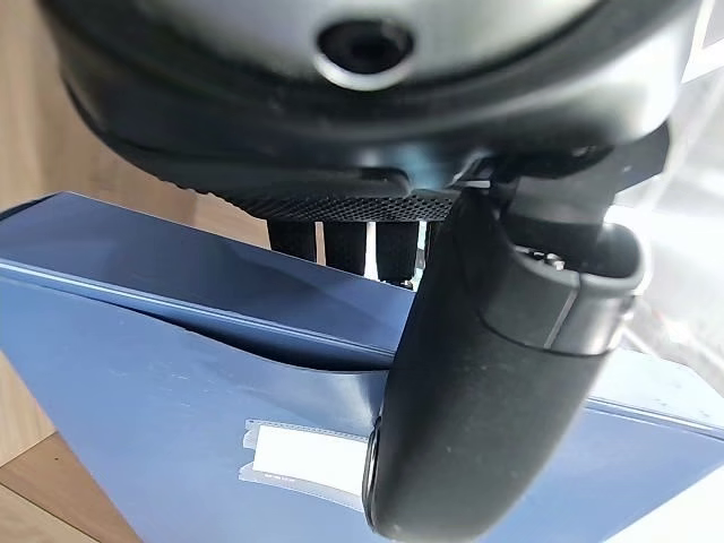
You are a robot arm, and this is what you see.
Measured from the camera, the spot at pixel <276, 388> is 11.9 centimeters away.
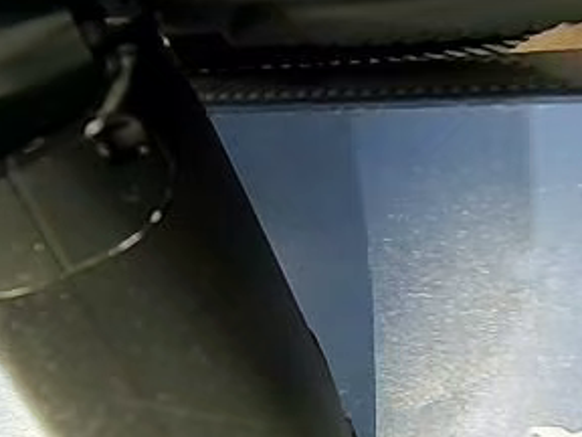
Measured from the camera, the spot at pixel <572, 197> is 9.6 centimeters away.
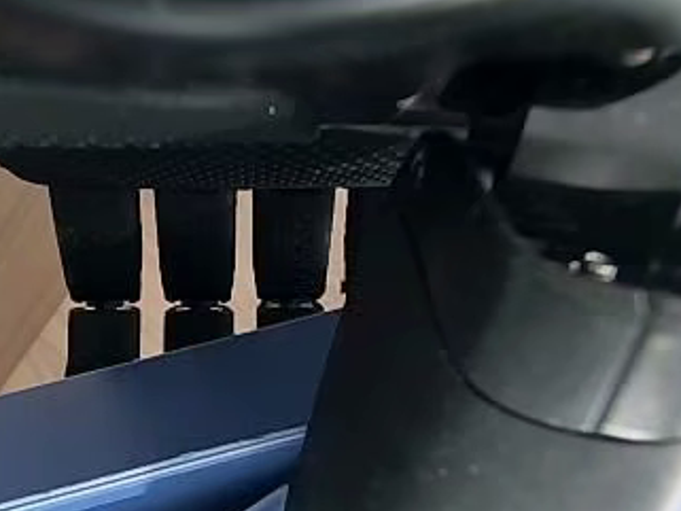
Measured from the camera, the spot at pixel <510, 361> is 6.6 centimeters away.
